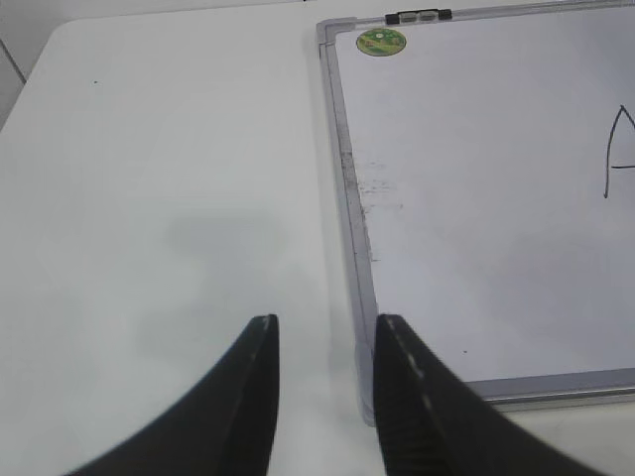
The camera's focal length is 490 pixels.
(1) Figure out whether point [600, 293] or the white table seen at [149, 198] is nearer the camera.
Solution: point [600, 293]
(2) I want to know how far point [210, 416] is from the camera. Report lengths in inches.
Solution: 2.9
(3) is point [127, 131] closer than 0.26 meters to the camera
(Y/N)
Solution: N.
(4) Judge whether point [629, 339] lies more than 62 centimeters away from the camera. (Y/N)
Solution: N.
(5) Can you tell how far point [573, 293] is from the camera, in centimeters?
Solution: 34.5
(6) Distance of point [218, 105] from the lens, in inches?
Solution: 20.0
